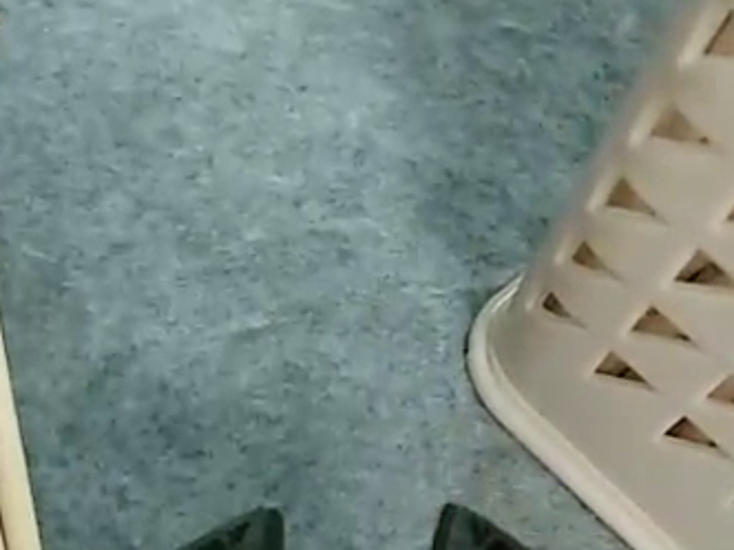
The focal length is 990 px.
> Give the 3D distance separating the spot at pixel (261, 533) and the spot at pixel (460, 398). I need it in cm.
8.0 cm
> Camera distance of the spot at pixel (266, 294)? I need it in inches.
7.9 in
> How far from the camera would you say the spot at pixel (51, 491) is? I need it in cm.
17.0 cm
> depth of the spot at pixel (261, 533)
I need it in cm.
12.4 cm
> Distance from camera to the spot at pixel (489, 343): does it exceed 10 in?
No
